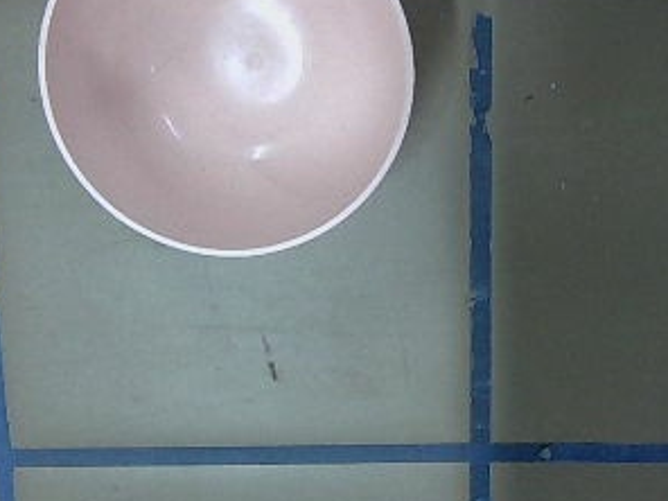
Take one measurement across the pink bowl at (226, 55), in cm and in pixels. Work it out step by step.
Real span ≈ 14.8 cm
Edges: (39, 68), (411, 68)
Apparent span = 411 - 39 = 372 px
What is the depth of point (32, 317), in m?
0.511
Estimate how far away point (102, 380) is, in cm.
51.7
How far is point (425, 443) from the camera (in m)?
0.522
